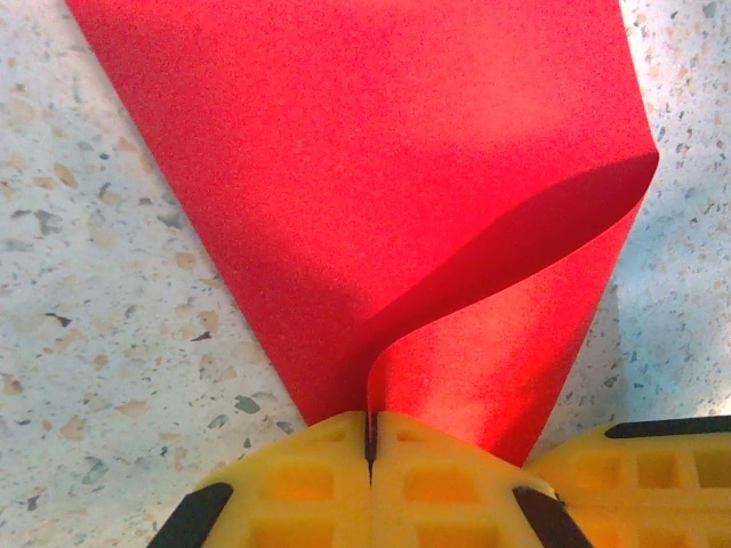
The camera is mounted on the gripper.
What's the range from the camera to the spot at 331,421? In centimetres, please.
8.4

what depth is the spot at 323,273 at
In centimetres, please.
8.3

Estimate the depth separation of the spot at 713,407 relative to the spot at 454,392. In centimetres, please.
4.5

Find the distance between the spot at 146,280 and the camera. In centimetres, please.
7.3

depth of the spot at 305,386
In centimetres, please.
8.6

